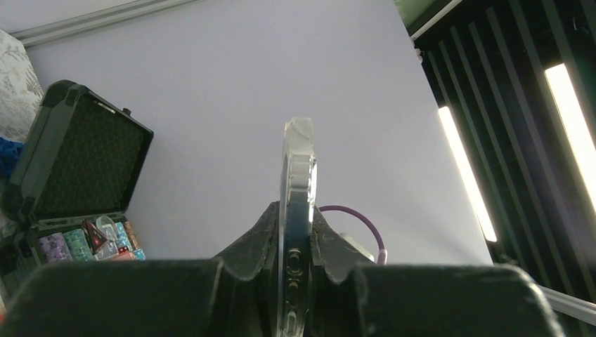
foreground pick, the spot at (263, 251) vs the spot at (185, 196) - The spot at (263, 251).
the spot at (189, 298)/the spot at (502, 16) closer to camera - The spot at (189, 298).
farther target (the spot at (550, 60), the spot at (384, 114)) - The spot at (550, 60).
